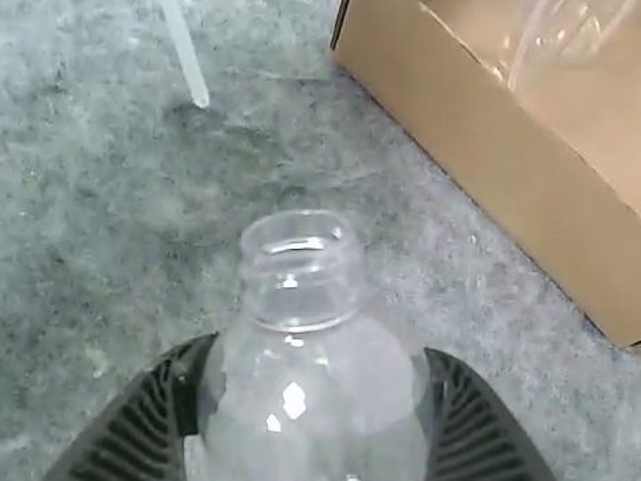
Which one is closer to the lens, pixel [47, 421] or pixel [321, 363], in this image?
Answer:
pixel [321, 363]
How far from the camera would you say pixel [627, 135] is?
Answer:
10 inches
Is pixel [184, 352] further back in the scene than pixel [328, 190]? Write 1 for yes and 0 for no.
Answer:
0
Please identify which of pixel [304, 46] and pixel [478, 478] is nearest the camera.
Answer:
pixel [478, 478]
